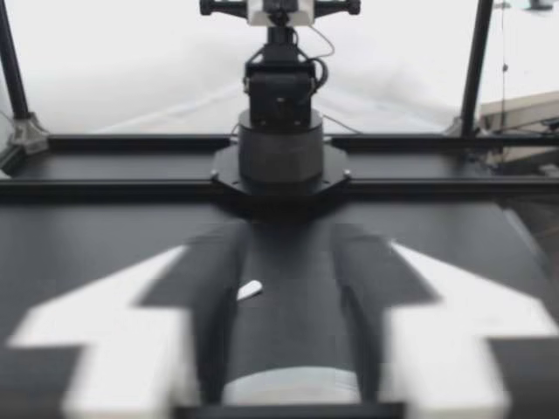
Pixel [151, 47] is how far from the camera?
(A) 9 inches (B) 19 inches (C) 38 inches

C

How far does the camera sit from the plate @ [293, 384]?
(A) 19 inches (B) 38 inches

A

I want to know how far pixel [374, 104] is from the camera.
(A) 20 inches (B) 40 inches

B

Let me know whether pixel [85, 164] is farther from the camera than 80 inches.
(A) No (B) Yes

A

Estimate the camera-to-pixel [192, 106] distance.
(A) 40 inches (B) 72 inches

A

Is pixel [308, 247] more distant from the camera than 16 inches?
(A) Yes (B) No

A

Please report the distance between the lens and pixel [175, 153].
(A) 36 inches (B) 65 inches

A

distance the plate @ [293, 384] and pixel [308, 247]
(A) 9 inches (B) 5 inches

A

